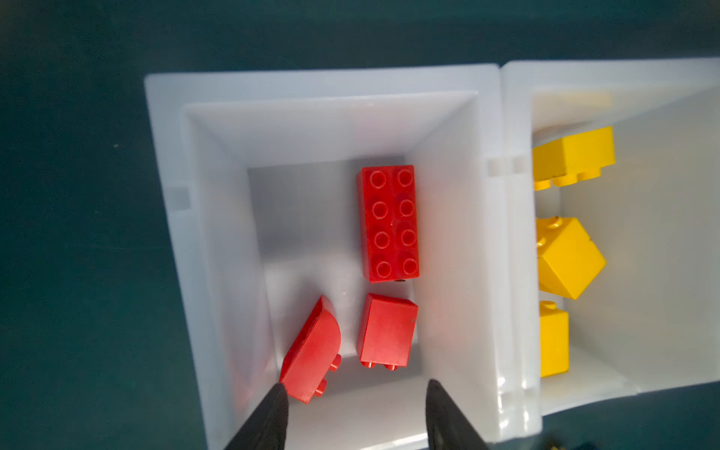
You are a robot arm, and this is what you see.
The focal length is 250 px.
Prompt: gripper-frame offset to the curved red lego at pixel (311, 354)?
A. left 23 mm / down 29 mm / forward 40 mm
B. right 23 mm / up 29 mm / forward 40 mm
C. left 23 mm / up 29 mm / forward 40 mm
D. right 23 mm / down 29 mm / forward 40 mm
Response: A.

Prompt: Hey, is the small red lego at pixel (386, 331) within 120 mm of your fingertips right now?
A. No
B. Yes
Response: B.

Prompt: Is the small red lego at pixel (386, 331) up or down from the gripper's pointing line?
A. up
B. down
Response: B.

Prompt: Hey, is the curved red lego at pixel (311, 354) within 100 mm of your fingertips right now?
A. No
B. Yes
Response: B.

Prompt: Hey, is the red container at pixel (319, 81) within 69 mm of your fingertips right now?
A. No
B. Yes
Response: A.

